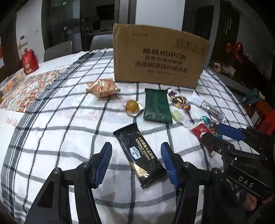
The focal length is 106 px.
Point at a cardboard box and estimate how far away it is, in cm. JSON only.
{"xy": [160, 63], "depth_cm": 22.4}
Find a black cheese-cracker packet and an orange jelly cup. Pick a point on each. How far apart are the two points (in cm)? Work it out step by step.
Black cheese-cracker packet: pixel (139, 151), depth ≈ 13.7 cm
Orange jelly cup: pixel (132, 106), depth ≈ 19.1 cm
Difference across the image ≈ 6.6 cm
Depth difference = 19.1 - 13.7 = 5.4 cm
Distance = √(difference across the image² + depth difference²) = √(6.6² + 5.4²) = 8.5 cm
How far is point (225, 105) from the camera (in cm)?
23.8
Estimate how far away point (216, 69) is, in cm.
153.9
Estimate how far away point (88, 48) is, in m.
1.265
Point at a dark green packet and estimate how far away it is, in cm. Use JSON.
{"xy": [157, 105], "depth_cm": 20.0}
